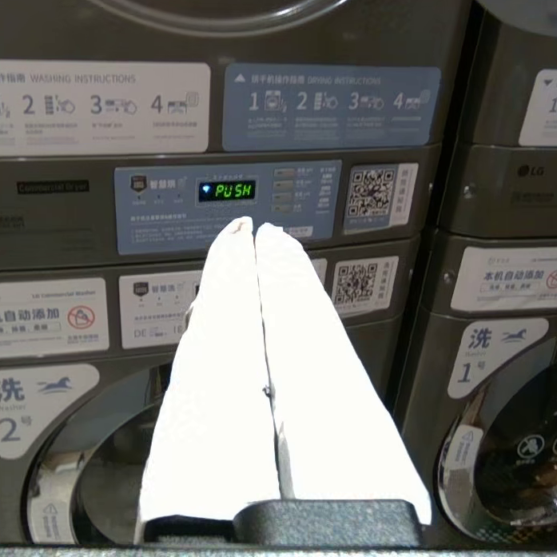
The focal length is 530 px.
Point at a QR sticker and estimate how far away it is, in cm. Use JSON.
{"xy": [370, 194], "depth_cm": 69.2}
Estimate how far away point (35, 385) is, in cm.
69.0
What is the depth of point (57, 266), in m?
0.624
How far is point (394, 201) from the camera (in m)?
0.710
